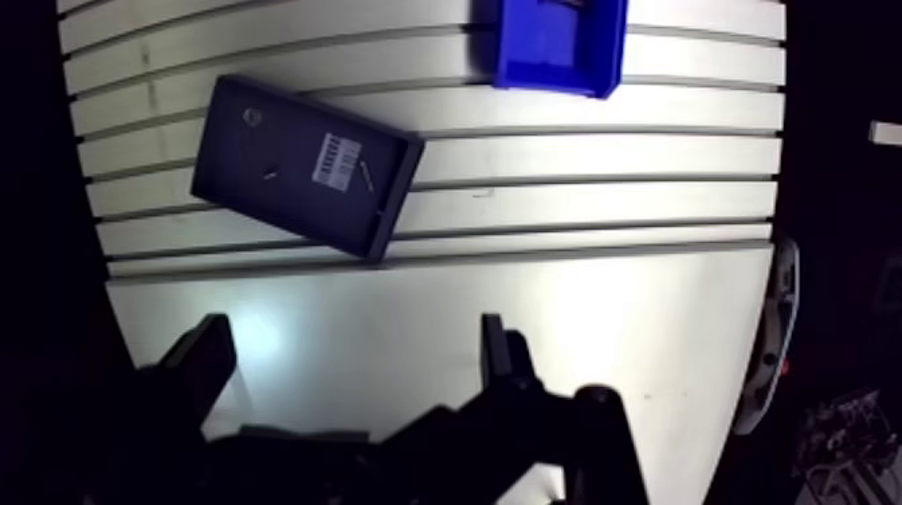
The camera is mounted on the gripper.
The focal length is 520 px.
How about the white printed label at (340, 151), does it exceed 1.6 centimeters across?
yes
How far off is the white printed label at (340, 151) from the blue bin at (561, 34) (cm)?
23.7
